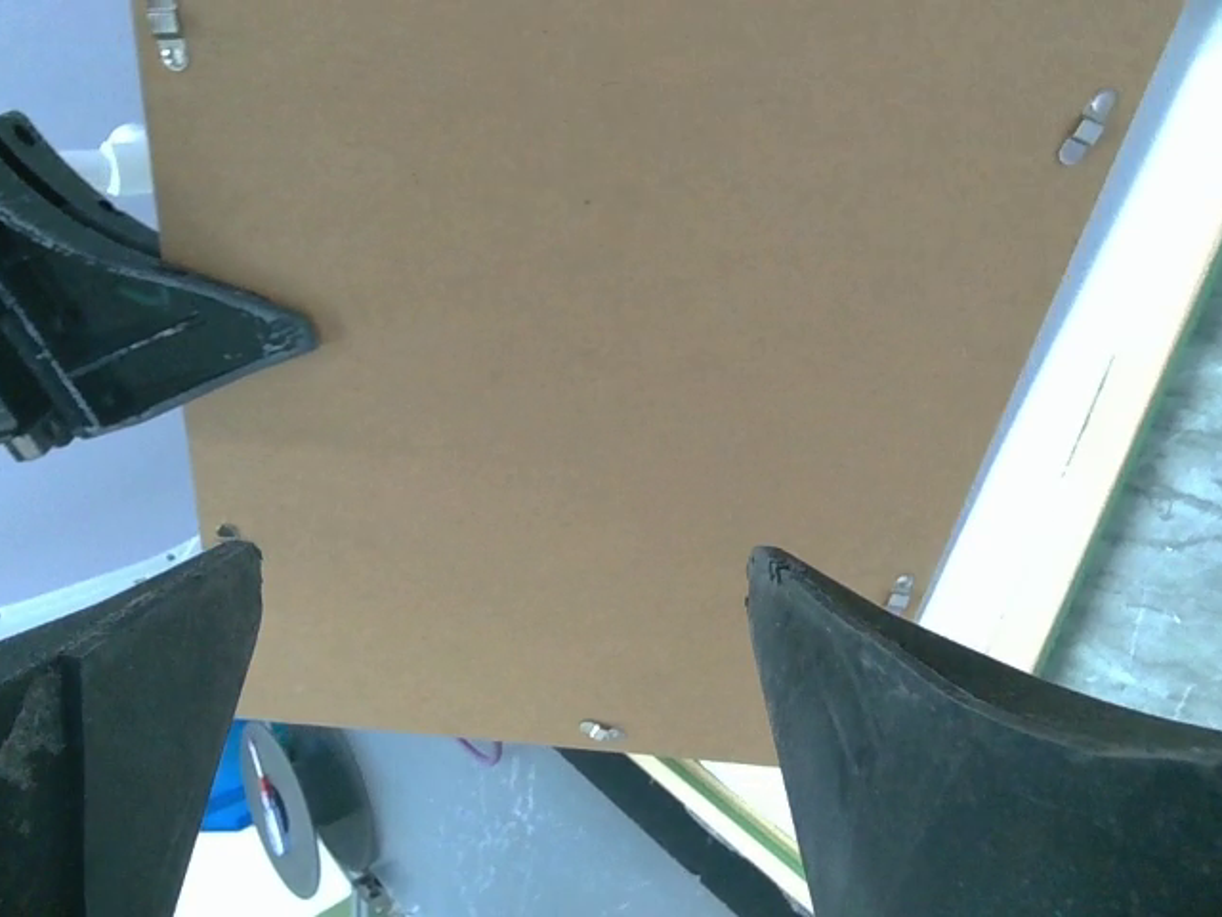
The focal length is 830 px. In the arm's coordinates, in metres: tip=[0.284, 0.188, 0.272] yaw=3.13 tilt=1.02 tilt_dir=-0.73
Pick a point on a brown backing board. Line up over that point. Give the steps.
Brown backing board: at (667, 234)
Going straight down, the gripper lands at: (1057, 388)
Error right in the picture ≈ -0.081 m
Error up in the picture ≈ 0.055 m
Picture right, in the arm's axes = (cos(yaw), sin(yaw)) = (cos(3.13), sin(3.13)) = (-1.000, 0.012)
Picture up, in the arm's axes = (-sin(yaw), cos(yaw)) = (-0.012, -1.000)
Move = error right × picture right + error up × picture up = -0.081 × (-1.000, 0.012) + 0.055 × (-0.012, -1.000) = (0.080, -0.056) m
Target = tip + move = (0.284, 0.188) + (0.080, -0.056) = (0.364, 0.132) m
Distance to move = √(0.080² + (-0.056)²) = 0.098 m
Lined up before the move (within 0.02 m)? 0.098 ≥ 0.02, so no
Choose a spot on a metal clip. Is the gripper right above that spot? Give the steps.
Metal clip: at (1093, 119)
Going straight down, the gripper lands at: (1057, 388)
Error right in the picture ≈ 0.007 m
Error up in the picture ≈ 0.090 m
Picture right, in the arm's axes = (cos(yaw), sin(yaw)) = (cos(3.13), sin(3.13)) = (-1.000, 0.012)
Picture up, in the arm's axes = (-sin(yaw), cos(yaw)) = (-0.012, -1.000)
Move = error right × picture right + error up × picture up = 0.007 × (-1.000, 0.012) + 0.090 × (-0.012, -1.000) = (-0.008, -0.090) m
Target = tip + move = (0.284, 0.188) + (-0.008, -0.090) = (0.276, 0.098) m
Distance to move = √((-0.008)² + (-0.090)²) = 0.090 m
Lined up (within 0.02 m)? 0.090 ≥ 0.02, so no
